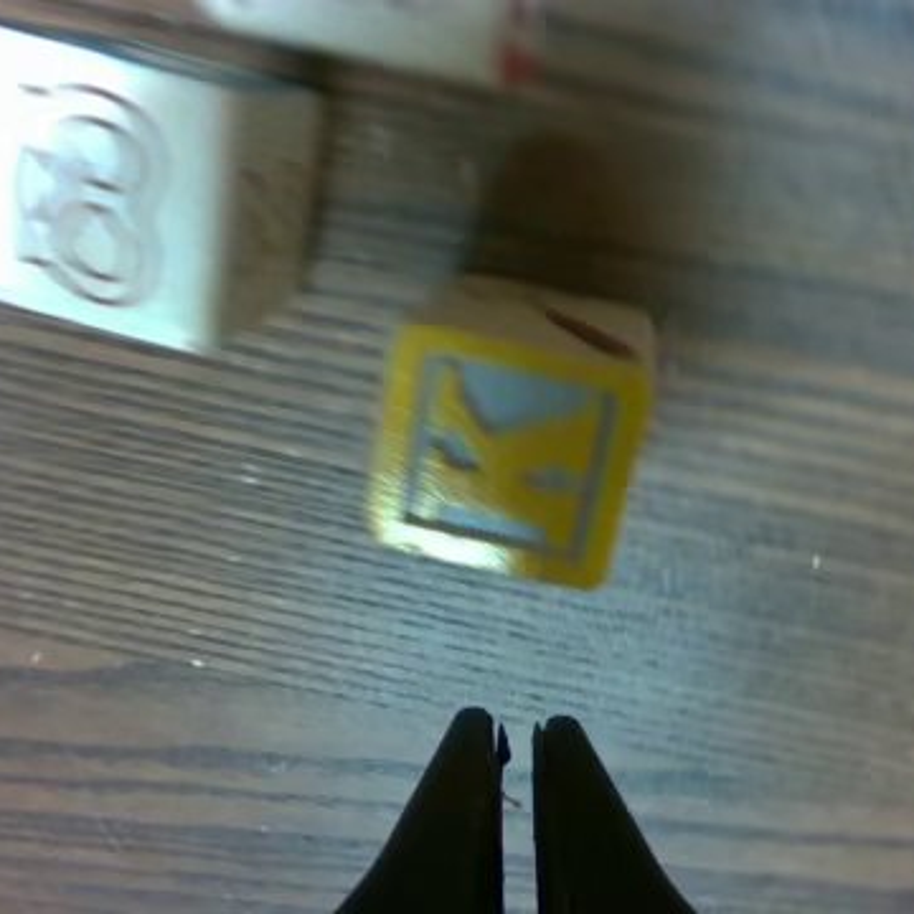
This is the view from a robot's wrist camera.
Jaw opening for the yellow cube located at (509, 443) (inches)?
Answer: 1.2 inches
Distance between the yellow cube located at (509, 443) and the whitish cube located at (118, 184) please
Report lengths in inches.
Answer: 2.0 inches
